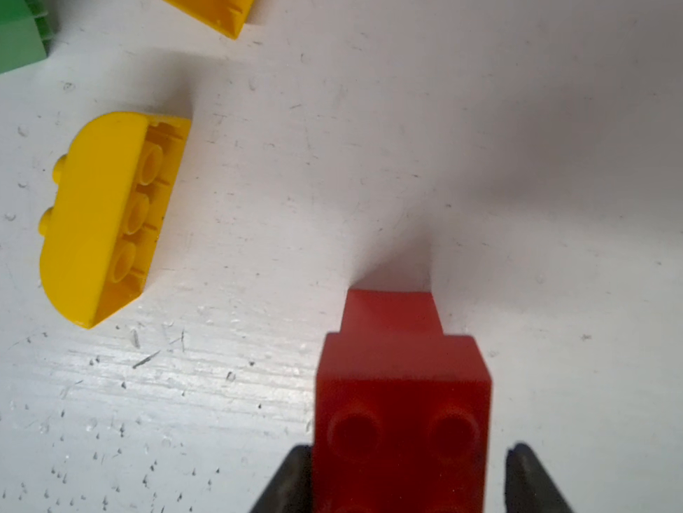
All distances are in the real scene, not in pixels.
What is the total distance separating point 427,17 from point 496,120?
42 mm

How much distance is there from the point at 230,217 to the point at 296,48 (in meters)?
0.062

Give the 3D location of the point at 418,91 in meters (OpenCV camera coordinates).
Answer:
(0.028, -0.056, 0.163)

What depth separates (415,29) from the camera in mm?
158

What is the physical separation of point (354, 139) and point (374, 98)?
0.015 meters

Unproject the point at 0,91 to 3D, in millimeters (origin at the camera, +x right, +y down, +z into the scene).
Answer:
(-116, -54, 177)

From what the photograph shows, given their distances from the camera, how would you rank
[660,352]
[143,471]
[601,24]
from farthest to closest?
[143,471], [660,352], [601,24]

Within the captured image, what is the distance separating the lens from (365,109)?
16.6 centimetres

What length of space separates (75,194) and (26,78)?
0.188 ft

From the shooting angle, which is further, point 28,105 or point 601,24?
point 28,105

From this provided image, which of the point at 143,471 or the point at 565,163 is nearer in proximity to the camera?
the point at 565,163

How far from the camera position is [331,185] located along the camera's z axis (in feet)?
0.570

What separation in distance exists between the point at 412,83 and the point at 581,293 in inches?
3.91

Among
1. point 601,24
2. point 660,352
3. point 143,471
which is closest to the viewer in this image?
point 601,24

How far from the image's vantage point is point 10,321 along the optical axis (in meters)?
0.196

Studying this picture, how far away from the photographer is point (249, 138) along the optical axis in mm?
173

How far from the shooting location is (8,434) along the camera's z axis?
0.207 metres

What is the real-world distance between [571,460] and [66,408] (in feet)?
0.650

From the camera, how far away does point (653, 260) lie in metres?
0.168

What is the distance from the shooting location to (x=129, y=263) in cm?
17.0

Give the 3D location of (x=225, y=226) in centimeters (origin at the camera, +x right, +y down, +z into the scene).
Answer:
(-4.1, -1.2, 18.1)

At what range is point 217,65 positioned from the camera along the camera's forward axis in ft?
0.551
